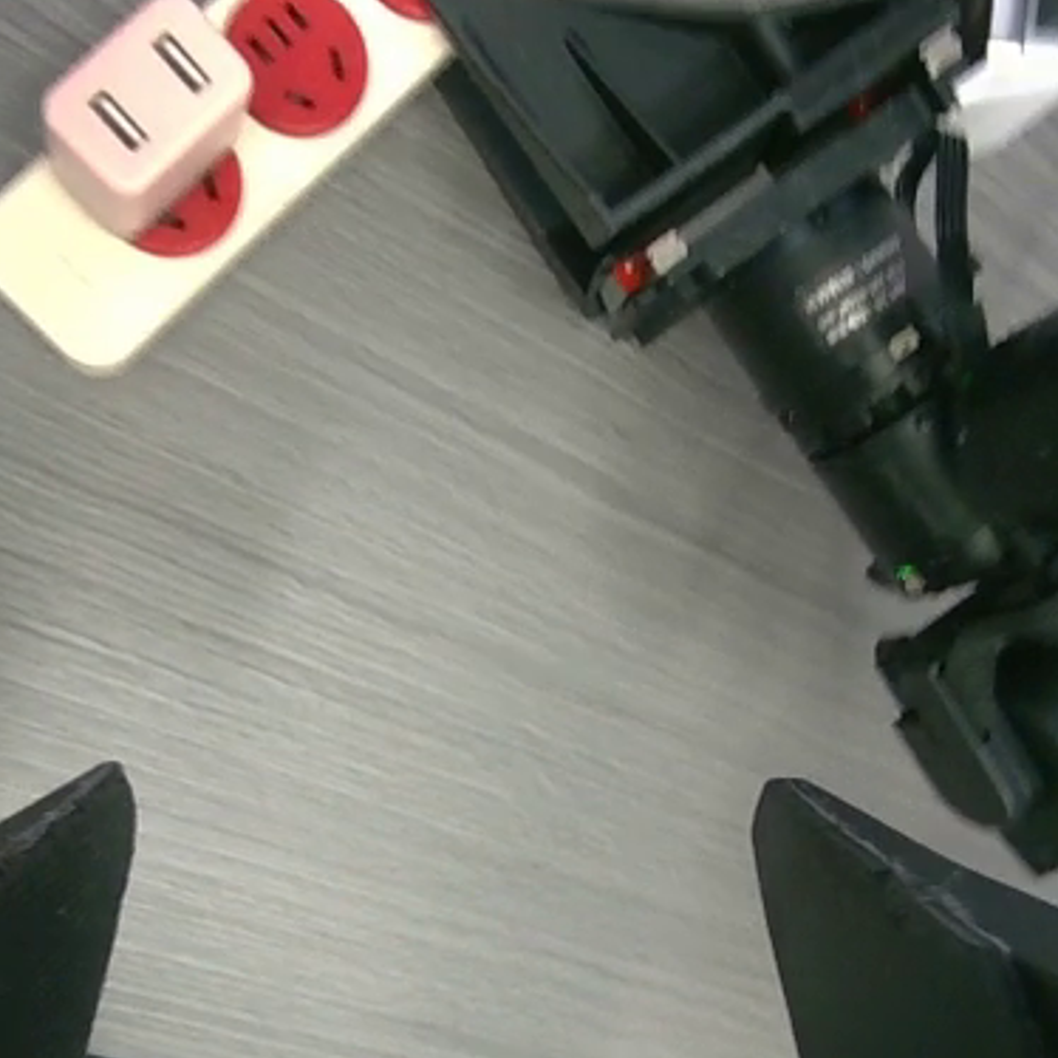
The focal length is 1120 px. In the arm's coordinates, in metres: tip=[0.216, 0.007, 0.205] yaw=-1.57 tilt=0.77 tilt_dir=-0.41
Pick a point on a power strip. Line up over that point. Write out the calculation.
Power strip: at (100, 295)
Spot straight below the gripper: (217, 592)
Error right in the picture: about -0.030 m
Error up in the picture: about 0.081 m
Picture right, in the arm's axes = (cos(yaw), sin(yaw)) = (cos(-1.57), sin(-1.57)) = (0.001, -1.000)
Picture up, in the arm's axes = (-sin(yaw), cos(yaw)) = (1.000, 0.001)
Move = error right * picture right + error up * picture up = -0.030 * (0.001, -1.000) + 0.081 * (1.000, 0.001) = (0.081, 0.030) m
New position = tip + move = (0.216, 0.007) + (0.081, 0.030) = (0.297, 0.037) m
Distance to move = sqrt(0.081^2 + 0.030^2) = 0.086 m
Already lined up (within 0.02 m)? 0.086 >= 0.02, so no
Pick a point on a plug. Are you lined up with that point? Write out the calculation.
Plug: at (151, 111)
Spot straight below the gripper: (217, 592)
Error right in the picture: about -0.019 m
Error up in the picture: about 0.119 m
Picture right, in the arm's axes = (cos(yaw), sin(yaw)) = (cos(-1.57), sin(-1.57)) = (0.001, -1.000)
Picture up, in the arm's axes = (-sin(yaw), cos(yaw)) = (1.000, 0.001)
Move = error right * picture right + error up * picture up = -0.019 * (0.001, -1.000) + 0.119 * (1.000, 0.001) = (0.119, 0.019) m
New position = tip + move = (0.216, 0.007) + (0.119, 0.019) = (0.335, 0.026) m
Distance to move = sqrt(0.119^2 + 0.019^2) = 0.121 m
Lined up (within 0.02 m)? 0.121 >= 0.02, so no
